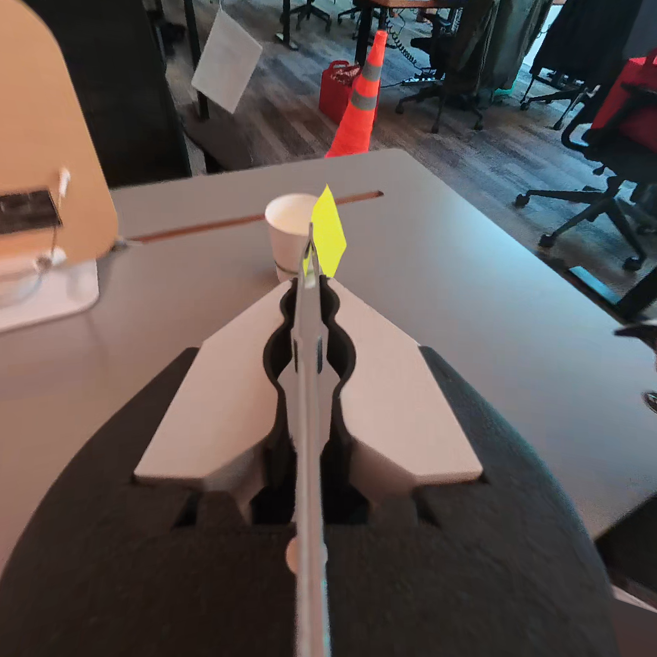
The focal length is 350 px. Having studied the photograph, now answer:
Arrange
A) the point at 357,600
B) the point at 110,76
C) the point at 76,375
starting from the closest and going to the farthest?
the point at 357,600 < the point at 76,375 < the point at 110,76

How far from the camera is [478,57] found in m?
2.156

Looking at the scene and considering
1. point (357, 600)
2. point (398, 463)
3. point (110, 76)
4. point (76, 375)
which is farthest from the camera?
point (110, 76)

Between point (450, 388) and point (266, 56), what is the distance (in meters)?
4.395

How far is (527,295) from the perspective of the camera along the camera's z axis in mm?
551

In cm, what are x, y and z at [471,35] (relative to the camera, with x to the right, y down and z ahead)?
(84.6, -176.2, 203.3)

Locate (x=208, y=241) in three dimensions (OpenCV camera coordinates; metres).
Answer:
(-0.200, -0.145, 0.555)

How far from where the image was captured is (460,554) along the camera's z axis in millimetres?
52

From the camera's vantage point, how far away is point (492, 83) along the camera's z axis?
2.326 meters

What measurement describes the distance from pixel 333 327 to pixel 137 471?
0.201ft

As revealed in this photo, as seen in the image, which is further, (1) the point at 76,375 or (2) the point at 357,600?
(1) the point at 76,375

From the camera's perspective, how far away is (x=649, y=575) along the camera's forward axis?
13.67 inches

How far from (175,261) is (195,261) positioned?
3.0cm

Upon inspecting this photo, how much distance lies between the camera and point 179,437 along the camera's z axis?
2.77 inches

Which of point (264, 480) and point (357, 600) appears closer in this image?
point (357, 600)

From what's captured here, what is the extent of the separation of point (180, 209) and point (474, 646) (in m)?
0.674

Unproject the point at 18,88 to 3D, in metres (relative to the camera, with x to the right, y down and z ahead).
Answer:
(-0.282, -0.218, 0.292)

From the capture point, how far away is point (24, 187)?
32.3 cm

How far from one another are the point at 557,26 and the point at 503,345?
322.8 cm

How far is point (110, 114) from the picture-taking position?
778 millimetres

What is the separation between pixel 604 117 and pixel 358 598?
2085mm

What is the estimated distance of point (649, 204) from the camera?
75.26 inches
